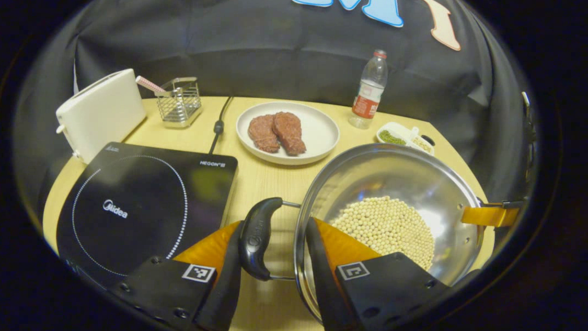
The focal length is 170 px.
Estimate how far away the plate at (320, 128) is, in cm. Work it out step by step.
Actual span ≈ 21.5 cm
Opposite edges: (237, 133), (339, 133)
Span in the image = 339 − 237 = 102 px
Depth = focal length × actual span ÷ span in the image = 170 × 21.5 ÷ 102 = 35.8 cm
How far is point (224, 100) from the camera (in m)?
0.508
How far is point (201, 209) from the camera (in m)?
0.170
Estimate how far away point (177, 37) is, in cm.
37.2
